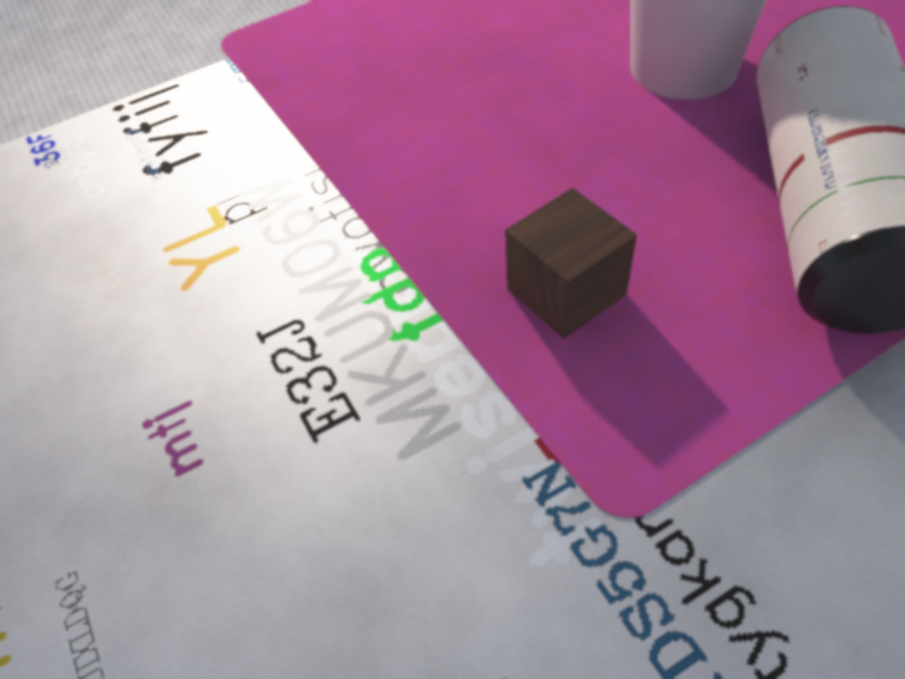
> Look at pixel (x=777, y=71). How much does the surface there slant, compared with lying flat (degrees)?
67
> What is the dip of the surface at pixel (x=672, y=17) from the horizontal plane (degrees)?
84
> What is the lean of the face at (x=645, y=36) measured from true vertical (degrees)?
6
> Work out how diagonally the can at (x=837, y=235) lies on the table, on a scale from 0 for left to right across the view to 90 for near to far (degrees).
83
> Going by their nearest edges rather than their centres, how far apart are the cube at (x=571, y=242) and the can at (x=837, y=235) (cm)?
5.5
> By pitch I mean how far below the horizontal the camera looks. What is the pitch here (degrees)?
53
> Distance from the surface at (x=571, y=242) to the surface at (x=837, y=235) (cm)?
8.5
